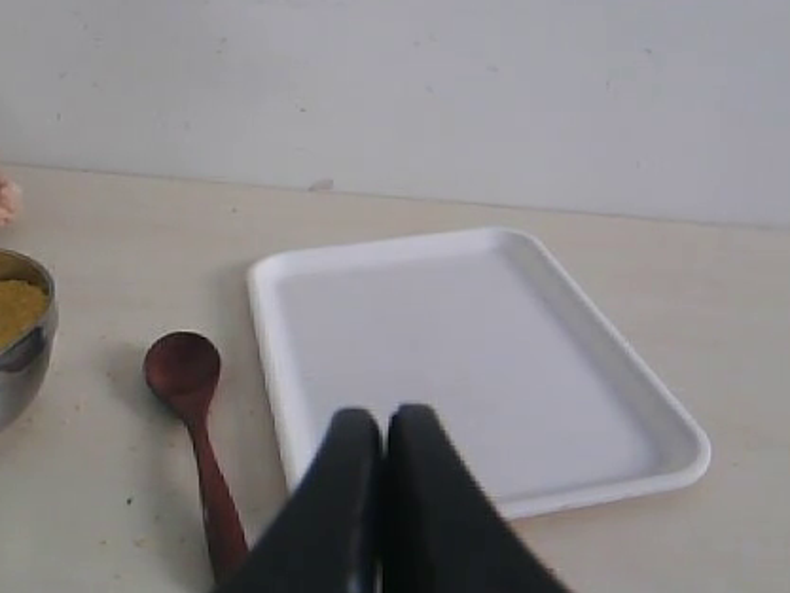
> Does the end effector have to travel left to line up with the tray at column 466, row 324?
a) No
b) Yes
a
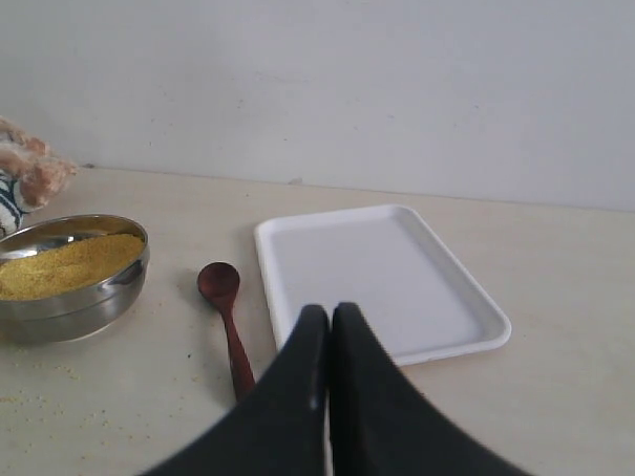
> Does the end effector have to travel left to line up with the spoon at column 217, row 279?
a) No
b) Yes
b
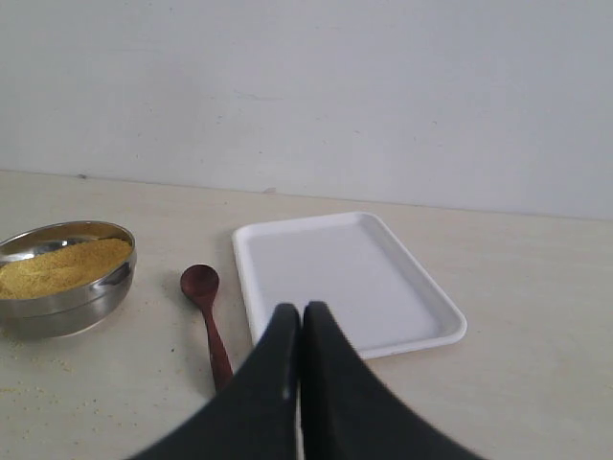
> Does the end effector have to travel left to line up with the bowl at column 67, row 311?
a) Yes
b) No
a
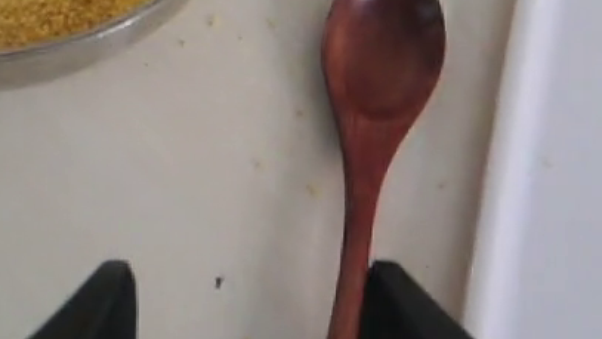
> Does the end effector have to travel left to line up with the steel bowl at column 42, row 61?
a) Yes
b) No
a
